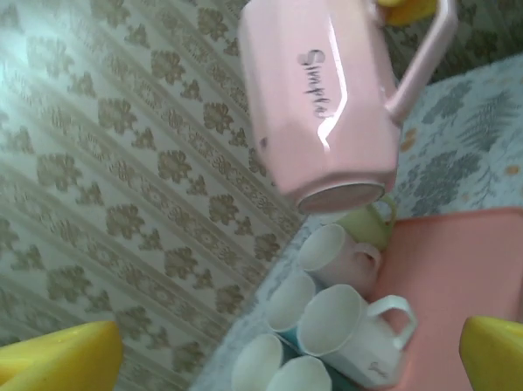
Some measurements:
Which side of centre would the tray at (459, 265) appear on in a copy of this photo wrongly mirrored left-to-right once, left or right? left
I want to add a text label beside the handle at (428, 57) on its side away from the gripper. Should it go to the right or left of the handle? right
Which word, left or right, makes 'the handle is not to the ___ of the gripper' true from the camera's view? left
